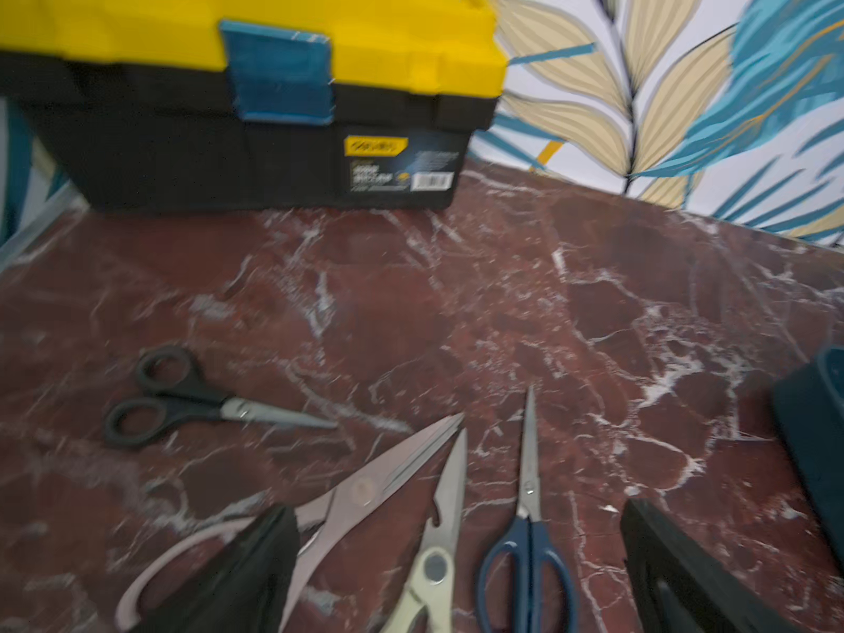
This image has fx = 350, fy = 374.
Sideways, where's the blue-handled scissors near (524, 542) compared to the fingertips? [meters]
right by 0.044 m
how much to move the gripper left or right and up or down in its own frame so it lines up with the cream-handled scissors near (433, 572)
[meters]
left by 0.015 m, down by 0.140 m
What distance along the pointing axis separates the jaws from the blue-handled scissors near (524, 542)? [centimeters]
8.5 cm
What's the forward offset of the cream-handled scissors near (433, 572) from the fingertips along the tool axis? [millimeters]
63 mm
